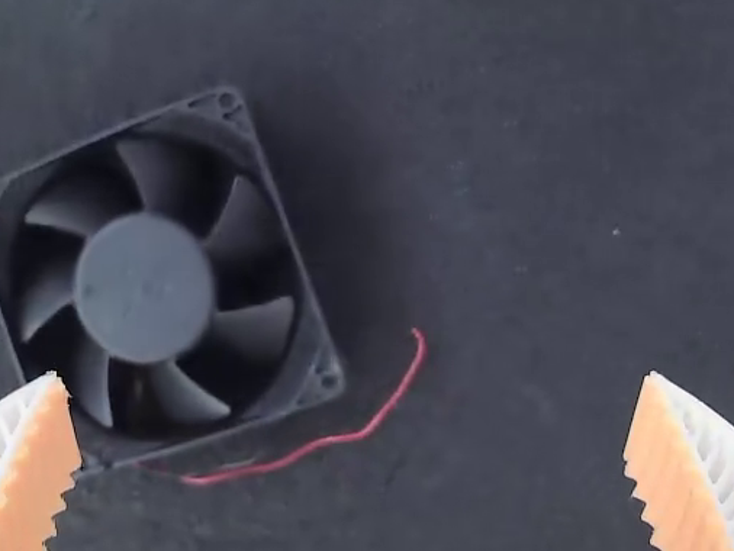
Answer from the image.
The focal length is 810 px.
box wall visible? No.
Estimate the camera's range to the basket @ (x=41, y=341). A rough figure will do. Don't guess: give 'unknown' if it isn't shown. unknown
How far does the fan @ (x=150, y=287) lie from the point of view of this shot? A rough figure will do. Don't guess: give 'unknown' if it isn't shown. 22 centimeters.
